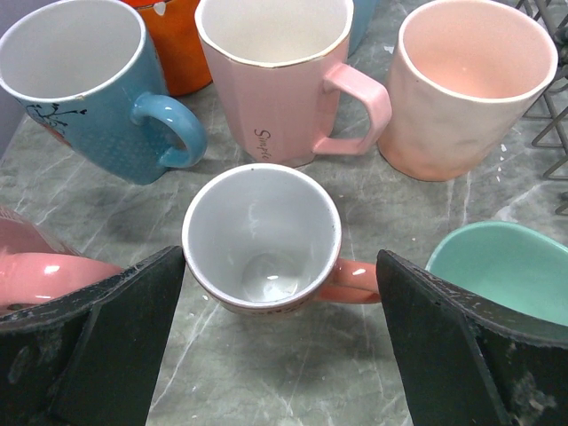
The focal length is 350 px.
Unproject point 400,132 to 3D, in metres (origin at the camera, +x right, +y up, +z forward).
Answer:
(0.078, 0.055, 0.230)

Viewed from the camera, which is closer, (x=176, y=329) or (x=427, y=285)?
(x=427, y=285)

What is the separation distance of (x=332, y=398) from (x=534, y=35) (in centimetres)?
24.4

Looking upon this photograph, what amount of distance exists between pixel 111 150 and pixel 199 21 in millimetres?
92

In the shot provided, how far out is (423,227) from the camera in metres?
0.244

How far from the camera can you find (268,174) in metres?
0.164

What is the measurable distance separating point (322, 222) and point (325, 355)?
0.094m

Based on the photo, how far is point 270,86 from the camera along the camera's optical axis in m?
0.174

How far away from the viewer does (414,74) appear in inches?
7.51

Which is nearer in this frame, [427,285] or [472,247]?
[427,285]

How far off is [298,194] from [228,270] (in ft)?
0.219

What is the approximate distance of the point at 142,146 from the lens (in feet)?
0.724

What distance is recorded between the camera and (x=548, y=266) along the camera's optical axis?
0.179 m

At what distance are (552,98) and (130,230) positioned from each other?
359 mm

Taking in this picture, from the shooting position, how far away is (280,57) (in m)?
0.242

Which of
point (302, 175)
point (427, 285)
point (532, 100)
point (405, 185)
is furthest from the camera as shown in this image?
point (405, 185)

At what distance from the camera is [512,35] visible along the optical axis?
214 millimetres

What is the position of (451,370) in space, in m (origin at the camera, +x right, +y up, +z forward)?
(0.043, -0.040, 0.088)

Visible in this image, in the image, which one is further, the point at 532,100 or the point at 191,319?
the point at 191,319

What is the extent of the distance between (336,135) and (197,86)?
0.128 meters

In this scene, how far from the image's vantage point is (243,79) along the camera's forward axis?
0.570ft

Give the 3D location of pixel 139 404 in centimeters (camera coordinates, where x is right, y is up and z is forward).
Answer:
(-4.4, -5.8, 10.6)

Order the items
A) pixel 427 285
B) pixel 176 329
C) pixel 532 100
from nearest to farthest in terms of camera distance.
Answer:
1. pixel 427 285
2. pixel 532 100
3. pixel 176 329
